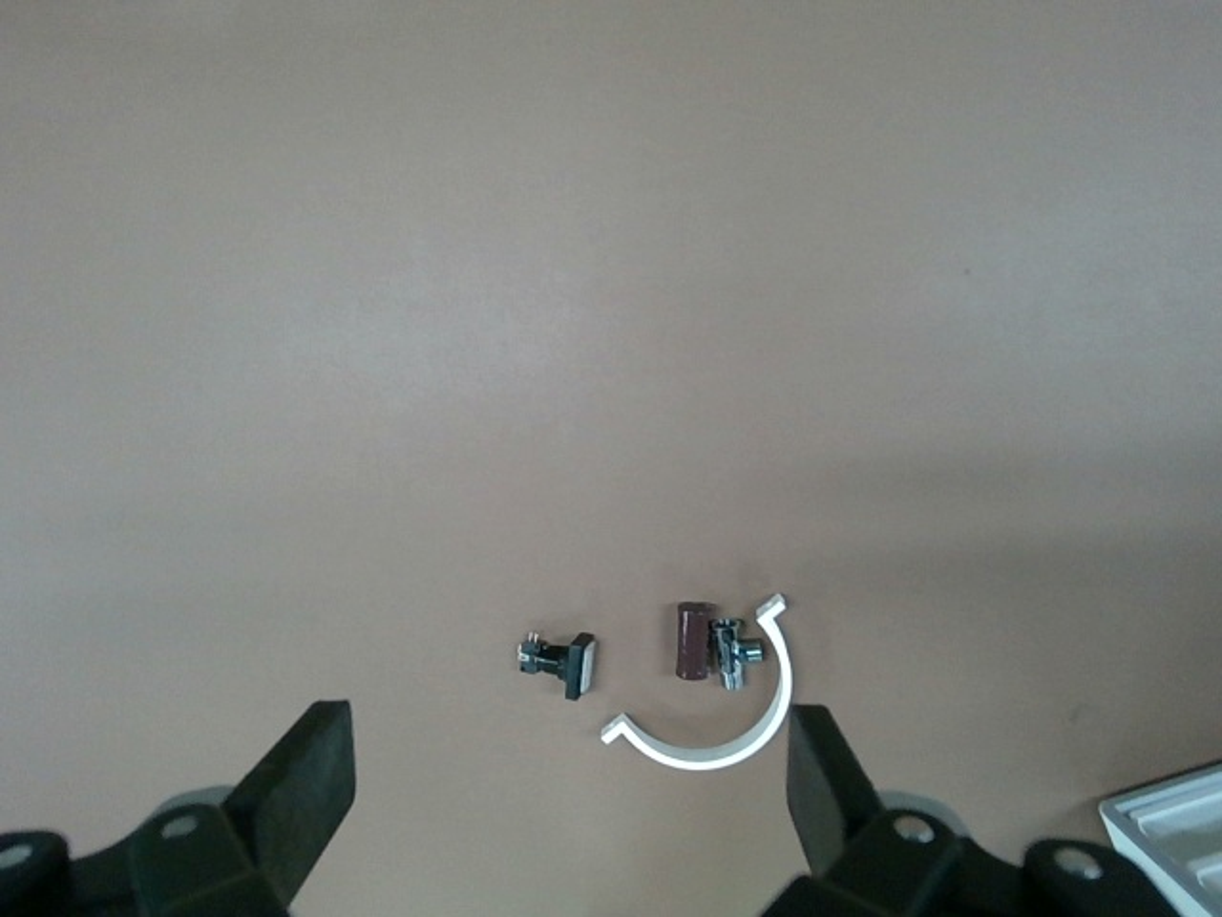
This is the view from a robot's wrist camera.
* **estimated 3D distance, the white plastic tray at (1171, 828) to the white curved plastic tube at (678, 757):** 15.9 in.
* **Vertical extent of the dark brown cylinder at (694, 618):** 0.9 in.
